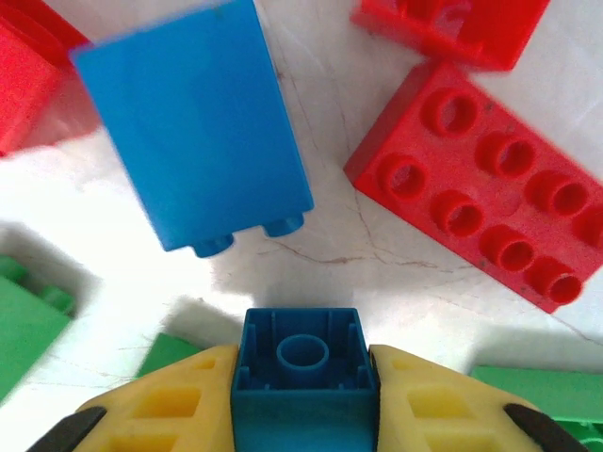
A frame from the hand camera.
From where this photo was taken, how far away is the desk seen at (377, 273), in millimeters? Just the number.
111
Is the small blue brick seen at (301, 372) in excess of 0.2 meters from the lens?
No
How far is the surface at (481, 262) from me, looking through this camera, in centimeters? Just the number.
8.9
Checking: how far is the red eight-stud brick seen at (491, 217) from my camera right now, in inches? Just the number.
3.3
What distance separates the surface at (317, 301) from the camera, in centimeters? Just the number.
11.4
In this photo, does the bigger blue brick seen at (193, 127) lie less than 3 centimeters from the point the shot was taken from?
No
